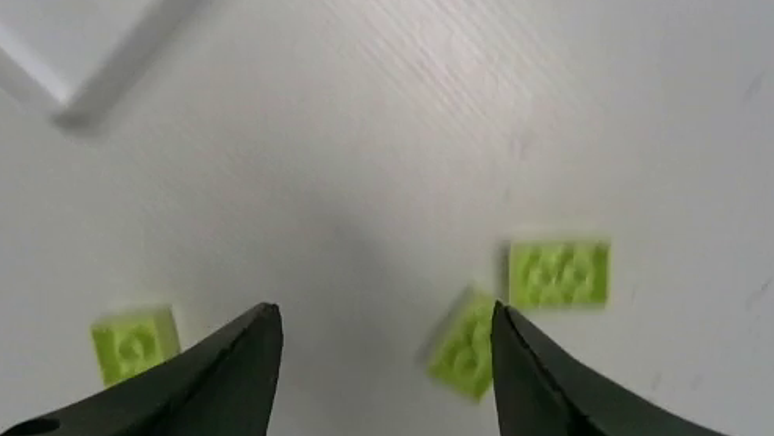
**Measured only along the gripper's pointing direction, how far away from the fingertips is the long lime green brick at column 137, row 341?**
6.8 cm.

**What's the lateral misalignment of the long lime green brick at column 137, row 341 relative to the jaws?**
12.5 cm to the left or so.

